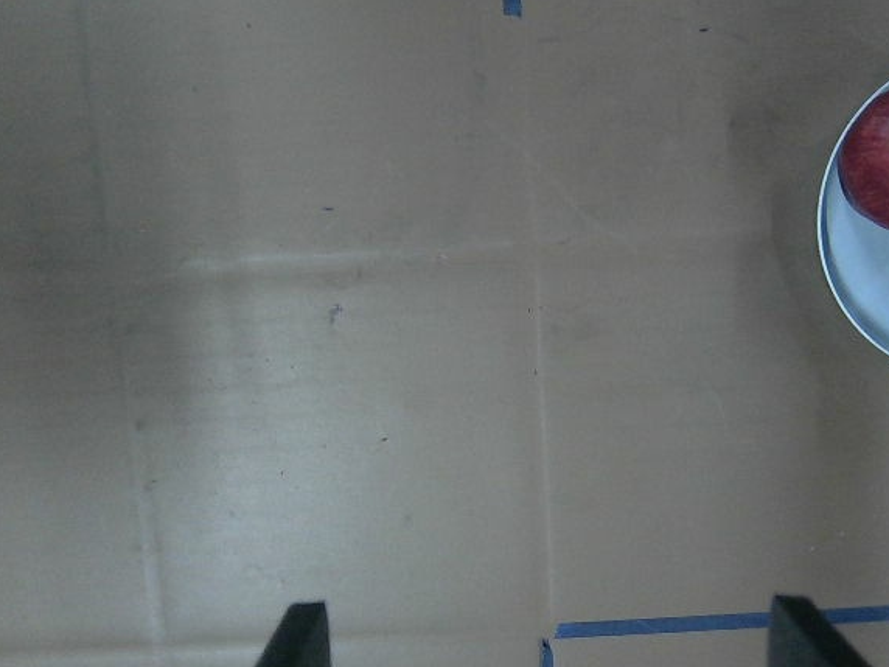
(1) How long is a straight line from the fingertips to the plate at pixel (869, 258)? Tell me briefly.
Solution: From the fingertips, the distance to the plate at pixel (869, 258) comes to 35 cm.
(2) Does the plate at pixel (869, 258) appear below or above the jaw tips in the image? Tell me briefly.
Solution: The plate at pixel (869, 258) appears above the jaw tips in the image.
